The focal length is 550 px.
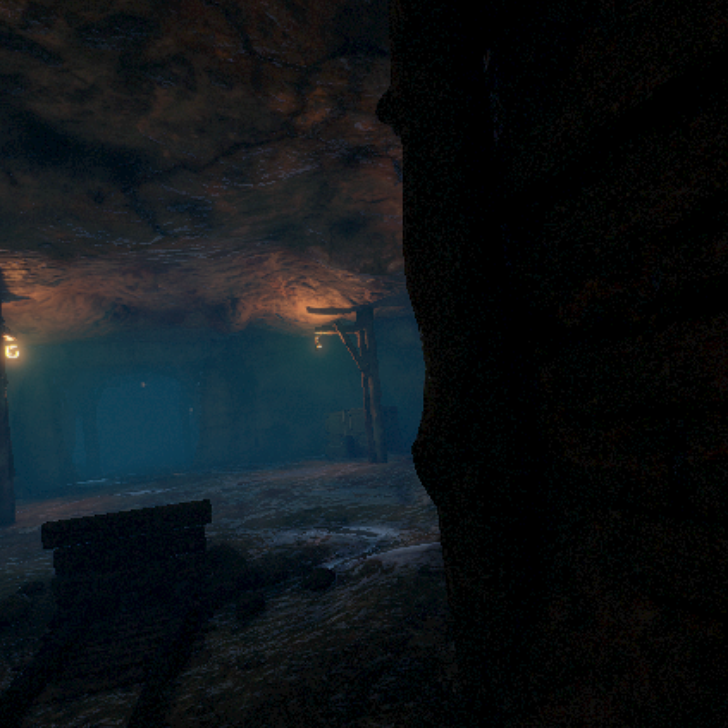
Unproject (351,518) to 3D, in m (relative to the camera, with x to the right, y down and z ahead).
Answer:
(-0.15, 2.19, 7.75)

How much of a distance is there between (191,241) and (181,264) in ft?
12.8

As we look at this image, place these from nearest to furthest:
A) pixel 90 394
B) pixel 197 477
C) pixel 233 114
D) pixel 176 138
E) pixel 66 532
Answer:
pixel 66 532
pixel 233 114
pixel 176 138
pixel 197 477
pixel 90 394

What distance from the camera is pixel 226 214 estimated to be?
9289 mm

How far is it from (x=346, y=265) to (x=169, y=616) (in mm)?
8462

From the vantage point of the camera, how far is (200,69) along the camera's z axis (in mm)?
5757

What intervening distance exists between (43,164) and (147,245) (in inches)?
89.9

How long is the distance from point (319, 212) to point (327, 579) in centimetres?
694

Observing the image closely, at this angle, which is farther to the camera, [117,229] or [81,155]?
[117,229]

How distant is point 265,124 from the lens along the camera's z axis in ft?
22.0

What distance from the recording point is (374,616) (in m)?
3.42

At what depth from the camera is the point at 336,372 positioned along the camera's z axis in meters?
24.7

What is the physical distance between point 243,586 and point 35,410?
65.8 feet

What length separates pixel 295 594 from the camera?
445 cm

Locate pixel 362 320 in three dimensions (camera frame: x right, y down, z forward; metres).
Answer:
(-0.01, -1.28, 16.83)

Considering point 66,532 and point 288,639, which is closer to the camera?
point 288,639

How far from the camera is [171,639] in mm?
3492

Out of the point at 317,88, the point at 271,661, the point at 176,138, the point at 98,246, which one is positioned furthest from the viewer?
the point at 98,246

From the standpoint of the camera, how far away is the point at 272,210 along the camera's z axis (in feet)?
31.1

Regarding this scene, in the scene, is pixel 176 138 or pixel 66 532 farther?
pixel 176 138

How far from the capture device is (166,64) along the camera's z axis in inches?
223

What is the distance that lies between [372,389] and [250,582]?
464 inches

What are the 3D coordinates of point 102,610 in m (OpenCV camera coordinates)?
(-2.01, 1.92, 4.50)
